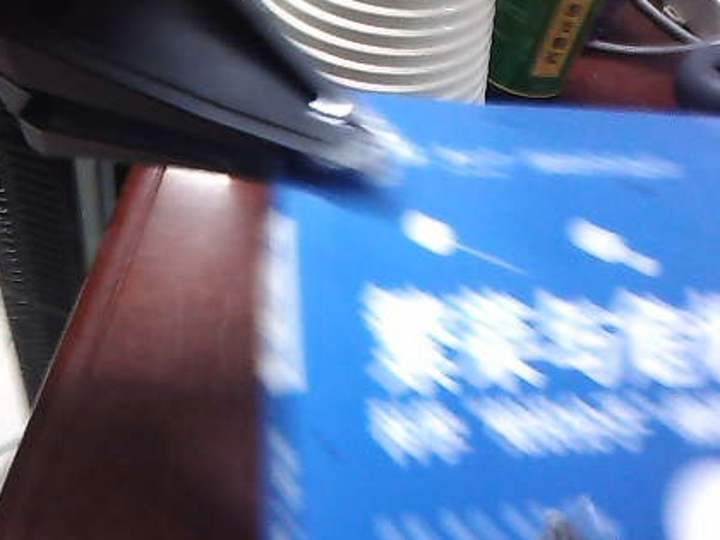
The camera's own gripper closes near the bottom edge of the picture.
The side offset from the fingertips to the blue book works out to 0.059 m right.
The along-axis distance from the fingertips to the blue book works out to 0.062 m.
